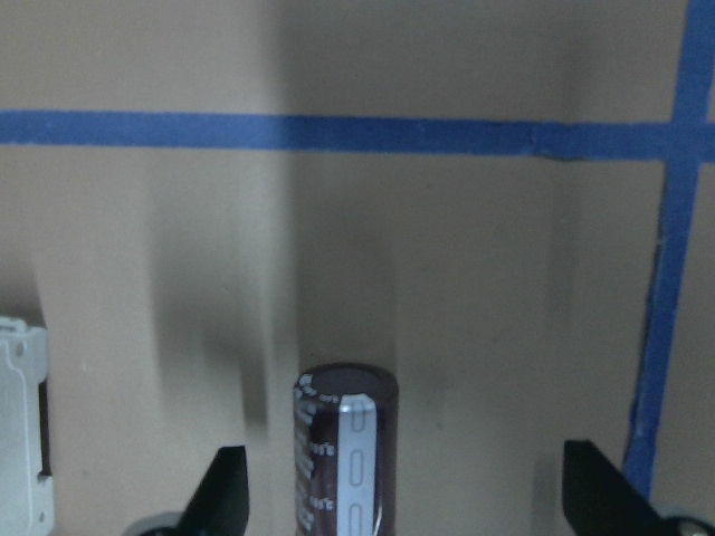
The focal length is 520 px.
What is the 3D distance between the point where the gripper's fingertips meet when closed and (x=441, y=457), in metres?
0.017

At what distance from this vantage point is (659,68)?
0.142 metres

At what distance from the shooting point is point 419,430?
0.167m

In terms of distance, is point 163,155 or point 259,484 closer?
point 163,155

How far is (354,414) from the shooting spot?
0.447 ft

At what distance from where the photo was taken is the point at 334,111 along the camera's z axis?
0.147 metres

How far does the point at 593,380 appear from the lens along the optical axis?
0.162 meters

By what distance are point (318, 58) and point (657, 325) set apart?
128 millimetres

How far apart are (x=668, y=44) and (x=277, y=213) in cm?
11.9

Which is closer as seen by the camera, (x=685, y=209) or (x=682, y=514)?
(x=685, y=209)

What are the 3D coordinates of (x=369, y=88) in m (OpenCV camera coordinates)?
(0.002, -0.050, 0.145)

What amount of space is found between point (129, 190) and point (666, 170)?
0.514 feet

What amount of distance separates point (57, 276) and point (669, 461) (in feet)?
0.668

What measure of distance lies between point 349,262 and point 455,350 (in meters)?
0.043

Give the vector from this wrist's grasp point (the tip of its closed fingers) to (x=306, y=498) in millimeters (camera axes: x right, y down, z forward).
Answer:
(-27, 6, -17)

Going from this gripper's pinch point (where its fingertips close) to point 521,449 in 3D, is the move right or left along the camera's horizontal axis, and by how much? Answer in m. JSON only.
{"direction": "right", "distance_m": 0.040}

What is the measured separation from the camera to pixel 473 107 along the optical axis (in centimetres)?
14.6

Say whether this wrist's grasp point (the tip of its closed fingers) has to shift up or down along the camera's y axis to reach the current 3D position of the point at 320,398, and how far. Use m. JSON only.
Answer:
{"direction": "up", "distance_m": 0.023}

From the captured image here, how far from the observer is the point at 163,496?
17.5cm

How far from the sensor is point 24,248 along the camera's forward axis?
15.8 centimetres

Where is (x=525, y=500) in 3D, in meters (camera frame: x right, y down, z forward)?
(0.054, 0.078, 0.172)

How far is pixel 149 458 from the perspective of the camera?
172 mm

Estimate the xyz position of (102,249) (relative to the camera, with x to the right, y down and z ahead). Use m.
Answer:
(-0.079, -0.005, 0.157)

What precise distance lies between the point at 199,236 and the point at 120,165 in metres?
0.030
